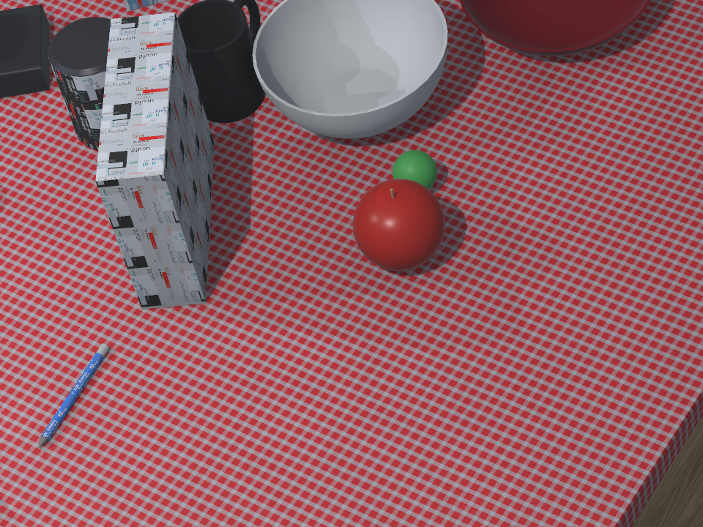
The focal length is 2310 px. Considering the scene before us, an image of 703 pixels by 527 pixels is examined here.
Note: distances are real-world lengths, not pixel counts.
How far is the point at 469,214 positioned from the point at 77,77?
373 millimetres

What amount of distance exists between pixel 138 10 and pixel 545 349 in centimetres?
59.4

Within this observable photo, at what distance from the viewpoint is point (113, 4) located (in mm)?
2279

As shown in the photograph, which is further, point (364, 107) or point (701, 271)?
point (364, 107)

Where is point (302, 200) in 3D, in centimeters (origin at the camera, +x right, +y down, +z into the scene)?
(-4.4, -5.7, 207.9)

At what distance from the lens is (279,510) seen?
6.143ft

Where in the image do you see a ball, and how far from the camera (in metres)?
(416,167), 2.033 metres

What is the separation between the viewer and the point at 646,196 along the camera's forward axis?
2.021m

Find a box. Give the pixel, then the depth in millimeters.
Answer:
(156, 161), 1897 millimeters

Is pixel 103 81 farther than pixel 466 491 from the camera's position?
Yes

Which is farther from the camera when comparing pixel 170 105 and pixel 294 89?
pixel 294 89

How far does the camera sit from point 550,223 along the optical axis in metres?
2.018

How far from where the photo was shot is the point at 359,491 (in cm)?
187.2

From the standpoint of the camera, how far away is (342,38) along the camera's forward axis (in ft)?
7.124

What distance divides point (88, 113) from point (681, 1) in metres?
0.564

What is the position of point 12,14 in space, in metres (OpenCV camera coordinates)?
(-0.330, -0.243, 2.244)

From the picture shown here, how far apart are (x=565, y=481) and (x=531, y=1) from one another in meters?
0.543

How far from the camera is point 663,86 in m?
2.100

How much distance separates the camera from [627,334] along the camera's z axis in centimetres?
193.0
